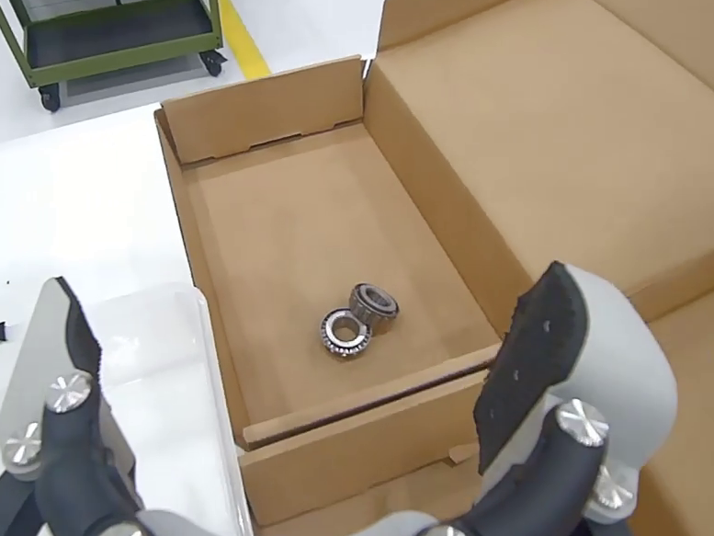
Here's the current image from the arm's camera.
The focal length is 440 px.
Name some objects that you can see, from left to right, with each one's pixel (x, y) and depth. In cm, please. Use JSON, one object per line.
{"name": "metal roller bearing", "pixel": [343, 334], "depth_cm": 33.5}
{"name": "metal roller bearing", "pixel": [374, 306], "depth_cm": 31.8}

